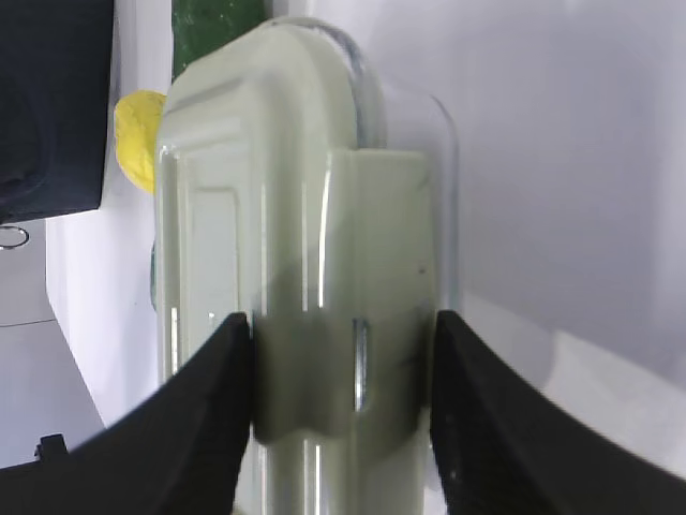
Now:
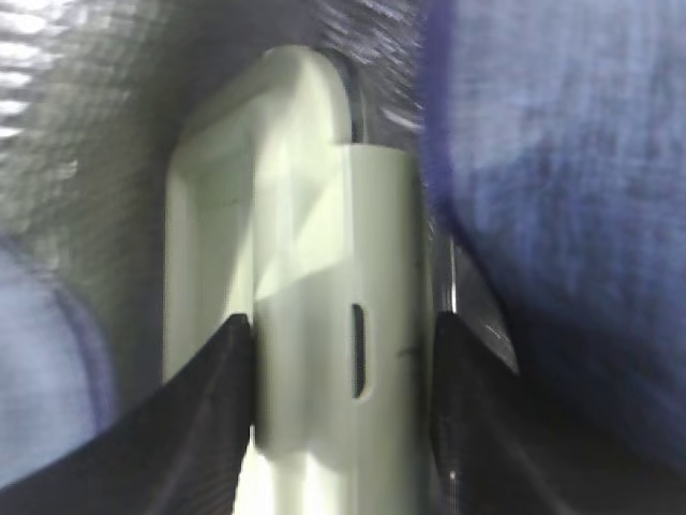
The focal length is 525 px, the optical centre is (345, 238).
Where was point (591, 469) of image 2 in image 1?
on the gripper
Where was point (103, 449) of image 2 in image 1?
on the gripper
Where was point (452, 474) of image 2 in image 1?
on the gripper
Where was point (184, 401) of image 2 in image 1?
on the gripper
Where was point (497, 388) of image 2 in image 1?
on the gripper
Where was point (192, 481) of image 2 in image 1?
on the gripper
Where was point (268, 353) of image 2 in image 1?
moved
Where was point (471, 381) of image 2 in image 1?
on the gripper
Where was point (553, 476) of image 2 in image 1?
on the gripper
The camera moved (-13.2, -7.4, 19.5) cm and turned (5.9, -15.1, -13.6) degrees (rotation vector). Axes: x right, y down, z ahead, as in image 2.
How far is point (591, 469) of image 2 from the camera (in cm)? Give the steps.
Same point in image 1: it moves with the camera, so can't triangulate
Depth by eye ~ 6.4 cm
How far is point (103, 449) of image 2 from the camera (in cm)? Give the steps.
Same point in image 1: it moves with the camera, so can't triangulate
Depth by eye ~ 7.1 cm
